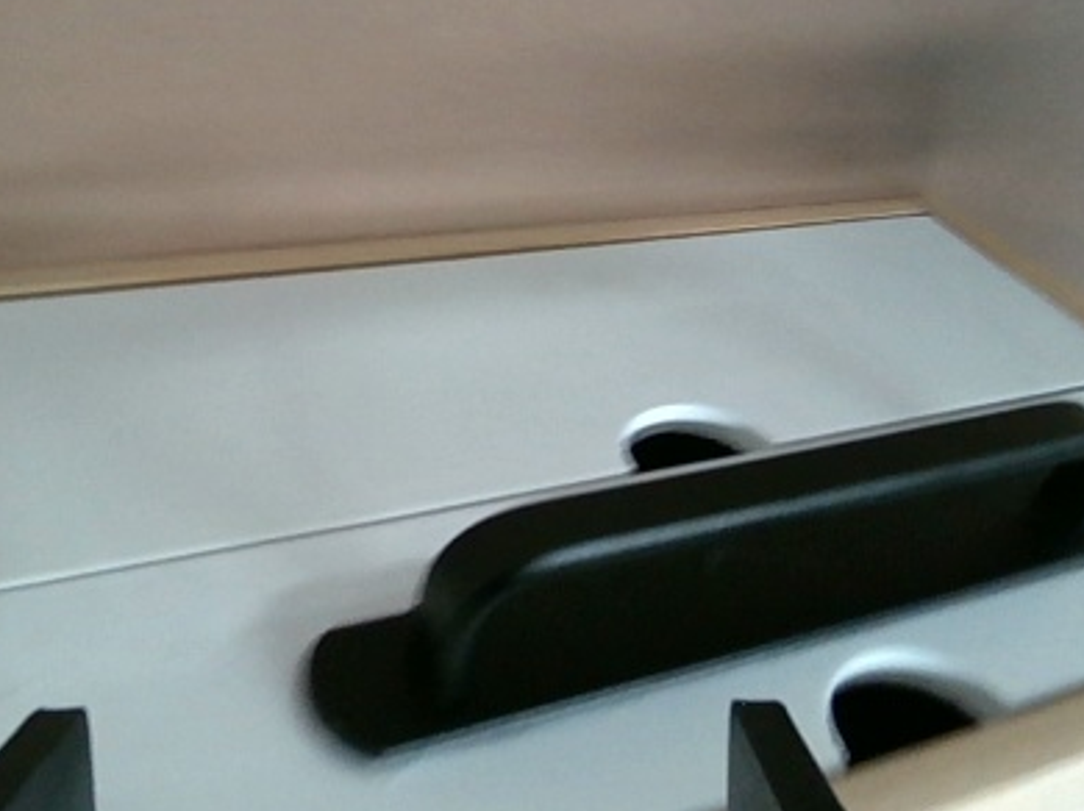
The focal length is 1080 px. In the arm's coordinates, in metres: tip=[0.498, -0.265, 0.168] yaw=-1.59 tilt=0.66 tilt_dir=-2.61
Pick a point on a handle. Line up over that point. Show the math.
Handle: at (754, 559)
Where the gripper would land: (199, 184)
Error right in the picture ~ 0.077 m
Error up in the picture ~ -0.020 m
Picture right, in the arm's axes = (cos(yaw), sin(yaw)) = (cos(-1.59), sin(-1.59)) = (-0.019, -1.000)
Picture up, in the arm's axes = (-sin(yaw), cos(yaw)) = (1.000, -0.019)
Move = error right * picture right + error up * picture up = 0.077 * (-0.019, -1.000) + (-0.020) * (1.000, -0.019) = (-0.021, -0.077) m
New position = tip + move = (0.498, -0.265) + (-0.021, -0.077) = (0.477, -0.342) m
Length of the move = sqrt((-0.021)**2 + (-0.077)**2) = 0.080 m
Already lined up (within 0.02 m)? 0.080 >= 0.02, so no
